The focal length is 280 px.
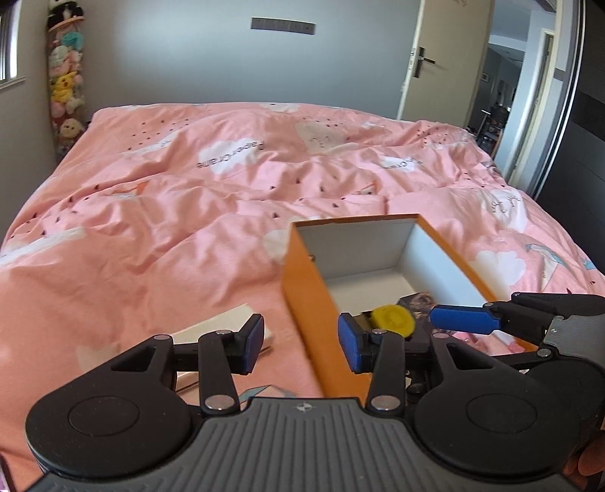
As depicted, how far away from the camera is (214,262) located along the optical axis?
0.383 m

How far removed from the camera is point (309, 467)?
4.2cm

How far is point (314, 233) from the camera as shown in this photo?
1.200 ft

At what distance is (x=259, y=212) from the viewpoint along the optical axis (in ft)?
1.555

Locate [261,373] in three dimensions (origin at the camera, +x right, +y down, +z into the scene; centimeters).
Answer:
(-4.8, 13.7, 30.0)

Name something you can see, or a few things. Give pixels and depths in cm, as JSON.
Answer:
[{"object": "door", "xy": [426, 64], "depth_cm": 163.7}, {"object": "yellow tape measure", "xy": [393, 319], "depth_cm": 33.0}, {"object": "pink duvet", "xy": [189, 212], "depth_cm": 47.0}, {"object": "orange cardboard box", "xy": [311, 298], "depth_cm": 30.0}, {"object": "flat white box", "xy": [221, 319], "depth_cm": 31.7}]

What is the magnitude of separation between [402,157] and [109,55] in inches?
75.23

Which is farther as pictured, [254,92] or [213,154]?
[254,92]

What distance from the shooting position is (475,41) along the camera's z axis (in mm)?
1524

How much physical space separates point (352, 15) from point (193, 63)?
1.137 m

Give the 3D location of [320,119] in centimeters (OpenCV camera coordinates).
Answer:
(6.6, -51.5, 99.8)

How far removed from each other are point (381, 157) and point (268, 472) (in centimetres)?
92.8

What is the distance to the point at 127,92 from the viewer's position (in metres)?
1.399

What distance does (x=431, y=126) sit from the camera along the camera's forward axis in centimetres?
110.9

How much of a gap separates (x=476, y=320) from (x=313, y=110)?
1101 mm

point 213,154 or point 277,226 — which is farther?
point 213,154

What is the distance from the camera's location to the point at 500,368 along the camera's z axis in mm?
64

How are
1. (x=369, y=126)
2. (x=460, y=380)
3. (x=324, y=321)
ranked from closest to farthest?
(x=460, y=380), (x=324, y=321), (x=369, y=126)
